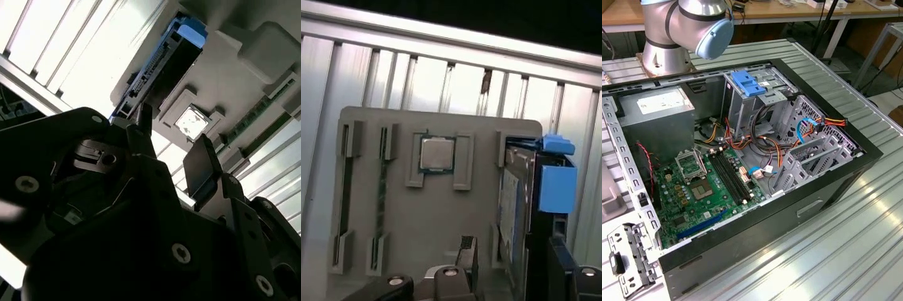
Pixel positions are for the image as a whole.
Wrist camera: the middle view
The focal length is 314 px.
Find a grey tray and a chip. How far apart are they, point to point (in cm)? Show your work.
Grey tray: at (448, 228), depth ≈ 32.1 cm
Chip: at (436, 154), depth ≈ 31.3 cm
Difference across the image ≈ 7.8 cm
Depth difference = 32.1 - 31.3 = 0.8 cm
Straight-line distance = √(difference across the image² + depth difference²) = √(7.8² + 0.8²) = 7.8 cm
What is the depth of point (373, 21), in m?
0.325
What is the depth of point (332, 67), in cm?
32.6
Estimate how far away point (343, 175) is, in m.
0.302
